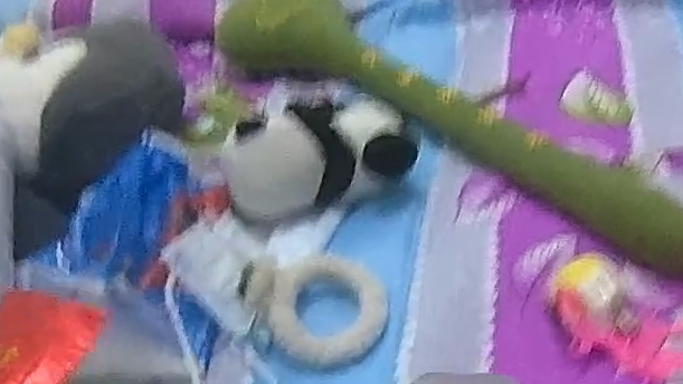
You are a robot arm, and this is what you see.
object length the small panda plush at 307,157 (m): 0.10
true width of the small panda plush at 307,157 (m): 0.06
